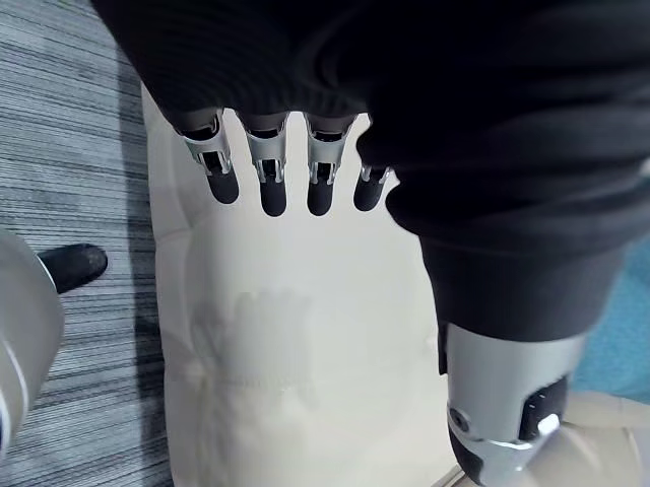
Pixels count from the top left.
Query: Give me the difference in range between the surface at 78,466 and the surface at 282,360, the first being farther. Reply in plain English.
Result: The surface at 78,466 is 0.227 m farther back.
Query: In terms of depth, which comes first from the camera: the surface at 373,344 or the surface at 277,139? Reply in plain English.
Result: The surface at 277,139 sits closer.
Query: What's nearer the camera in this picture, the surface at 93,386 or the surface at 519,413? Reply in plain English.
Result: Pretty sure it's the surface at 519,413.
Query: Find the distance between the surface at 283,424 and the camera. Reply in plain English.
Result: Estimated at 0.271 m.
